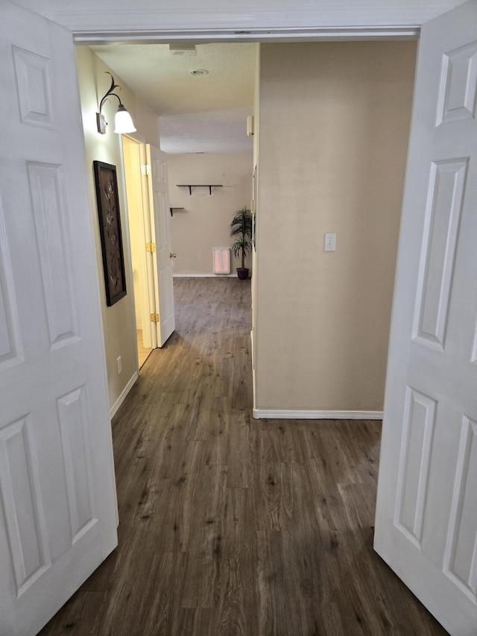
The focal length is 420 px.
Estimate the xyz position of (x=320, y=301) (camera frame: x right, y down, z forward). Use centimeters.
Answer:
(55, -11, 281)

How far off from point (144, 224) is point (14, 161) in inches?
120

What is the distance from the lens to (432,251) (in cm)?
139

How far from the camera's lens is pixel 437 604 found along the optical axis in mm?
1509

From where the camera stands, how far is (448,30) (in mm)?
1266

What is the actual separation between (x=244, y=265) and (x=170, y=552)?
7.26 m

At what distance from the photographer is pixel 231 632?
1.49m

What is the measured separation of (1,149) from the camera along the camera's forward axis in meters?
1.19

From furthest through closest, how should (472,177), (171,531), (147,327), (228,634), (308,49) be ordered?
(147,327) → (308,49) → (171,531) → (228,634) → (472,177)

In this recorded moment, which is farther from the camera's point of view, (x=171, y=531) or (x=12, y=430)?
(x=171, y=531)

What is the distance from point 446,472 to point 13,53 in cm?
189

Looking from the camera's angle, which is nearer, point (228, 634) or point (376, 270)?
point (228, 634)

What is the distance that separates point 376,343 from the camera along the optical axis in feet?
9.41

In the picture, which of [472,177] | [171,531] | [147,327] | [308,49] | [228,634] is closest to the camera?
[472,177]

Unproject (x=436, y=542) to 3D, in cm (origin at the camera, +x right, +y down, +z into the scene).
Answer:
(71, 80, 149)

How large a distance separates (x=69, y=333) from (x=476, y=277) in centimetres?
136

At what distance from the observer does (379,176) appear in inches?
102

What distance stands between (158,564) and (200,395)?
5.57 feet

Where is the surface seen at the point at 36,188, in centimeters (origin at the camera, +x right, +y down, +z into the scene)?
(-63, -40, 130)

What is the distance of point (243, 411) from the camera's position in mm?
3148

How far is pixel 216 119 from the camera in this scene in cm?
477

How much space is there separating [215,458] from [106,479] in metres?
0.92
